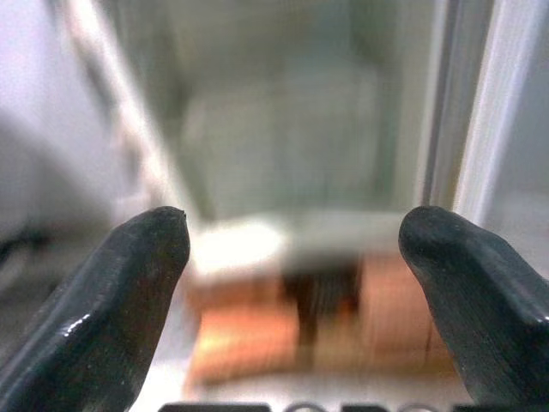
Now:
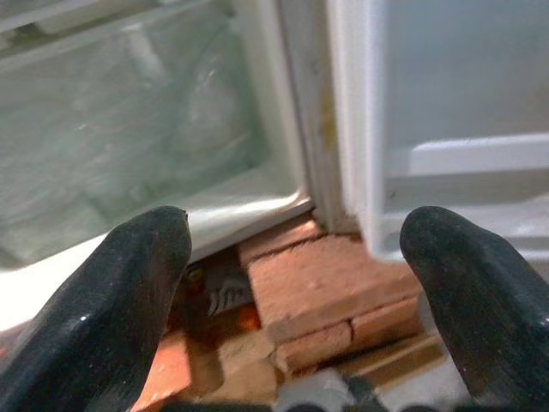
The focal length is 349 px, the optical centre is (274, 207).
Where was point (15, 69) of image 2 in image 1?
[263, 128]
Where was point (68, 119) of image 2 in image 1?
[274, 157]
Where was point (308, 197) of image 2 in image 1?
hidden
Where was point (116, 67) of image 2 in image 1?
[311, 134]
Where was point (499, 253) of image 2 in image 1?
on the gripper
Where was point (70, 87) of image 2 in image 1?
[283, 141]
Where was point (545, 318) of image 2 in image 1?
on the gripper
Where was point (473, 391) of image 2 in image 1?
on the gripper
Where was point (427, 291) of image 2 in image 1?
on the gripper
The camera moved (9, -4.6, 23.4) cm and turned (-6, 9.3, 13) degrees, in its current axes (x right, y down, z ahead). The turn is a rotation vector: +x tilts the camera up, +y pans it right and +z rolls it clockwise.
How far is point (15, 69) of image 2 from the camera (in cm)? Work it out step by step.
Match in image 1: (263, 128)
Lens distortion: small
Corrected for the turn = (263, 128) rotated by (6, -9.3, -13) degrees = (182, 98)
Parallax in x = 182 - 15 = 167 px
Pixels from centre = 182 - 274 = -92 px
Depth = (focal length * move right - pixels from centre * move ahead) / parallax = (349 * 9 - (-92) * 23.4) / 167 = (3141 - (-2152.8)) / 167 = 5293.8 / 167 = 31.7 cm
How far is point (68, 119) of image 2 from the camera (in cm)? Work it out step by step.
Match in image 1: (274, 157)
Lens distortion: small
Corrected for the turn = (274, 157) rotated by (6, -9.3, -13) degrees = (201, 126)
Parallax in x = 201 - 68 = 133 px
Pixels from centre = 201 - 274 = -73 px
Depth = (focal length * move right - pixels from centre * move ahead) / parallax = (349 * 9 - (-73) * 23.4) / 133 = (3141 - (-1708.2)) / 133 = 4849.2 / 133 = 36.5 cm
